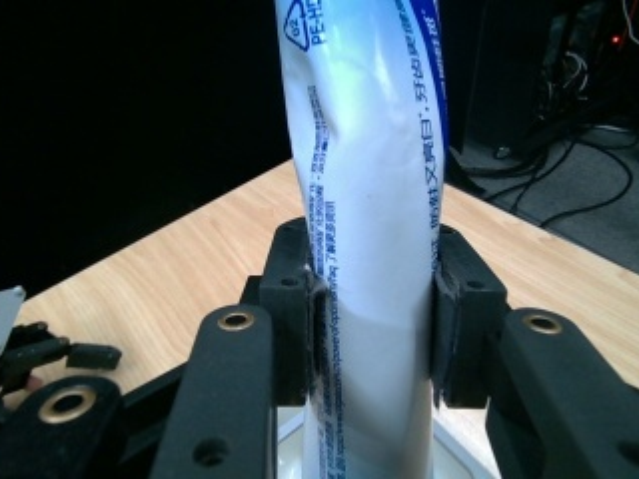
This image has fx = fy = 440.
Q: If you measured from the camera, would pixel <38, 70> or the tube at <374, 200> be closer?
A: the tube at <374, 200>
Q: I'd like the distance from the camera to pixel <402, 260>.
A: 80 millimetres
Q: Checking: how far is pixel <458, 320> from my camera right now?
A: 76 millimetres
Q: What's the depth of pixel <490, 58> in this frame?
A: 1417 millimetres
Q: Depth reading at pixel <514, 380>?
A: 66 millimetres
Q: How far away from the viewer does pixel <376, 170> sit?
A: 77 millimetres
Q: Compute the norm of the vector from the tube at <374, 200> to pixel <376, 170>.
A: 5 millimetres
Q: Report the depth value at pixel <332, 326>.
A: 84 millimetres
